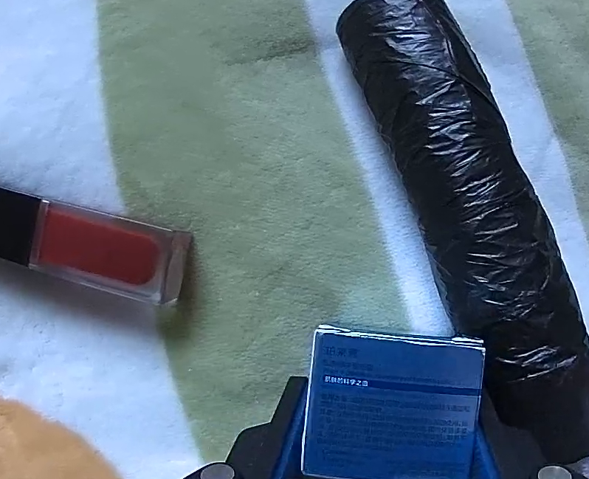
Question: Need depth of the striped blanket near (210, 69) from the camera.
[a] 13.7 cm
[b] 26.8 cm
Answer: [a]

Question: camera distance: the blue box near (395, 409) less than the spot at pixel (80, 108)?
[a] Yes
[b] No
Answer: [a]

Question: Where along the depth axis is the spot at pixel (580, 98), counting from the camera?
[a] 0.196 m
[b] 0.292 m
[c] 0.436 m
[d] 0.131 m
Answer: [d]

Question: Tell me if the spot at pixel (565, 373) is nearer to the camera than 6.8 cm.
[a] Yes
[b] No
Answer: [b]

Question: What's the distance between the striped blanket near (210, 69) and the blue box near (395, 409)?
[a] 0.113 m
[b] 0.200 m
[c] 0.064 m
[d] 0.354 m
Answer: [a]

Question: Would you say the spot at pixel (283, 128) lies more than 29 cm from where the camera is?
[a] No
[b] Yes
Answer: [a]

